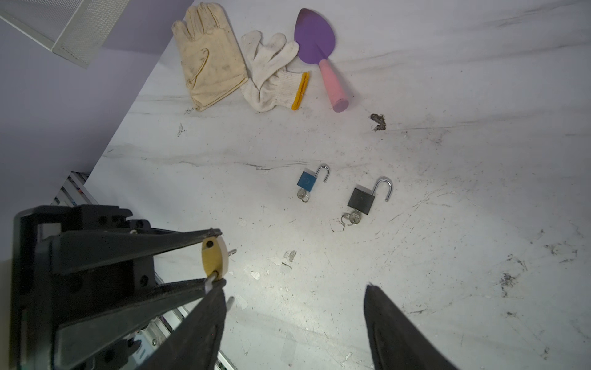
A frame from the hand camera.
**what depth is the brass padlock at (214, 261) at
Give it in inches.**
5.0 inches.

**How far back from the lens is the surface at (344, 287), in inches?**
12.0 inches.

**Hey, which is nearer the camera, the black padlock at (361, 199) or the surface at (144, 200)?**
The black padlock at (361, 199).

**How far from the marble table at (448, 256) is the blue padlock at (307, 180), in inches?**
8.5 inches.

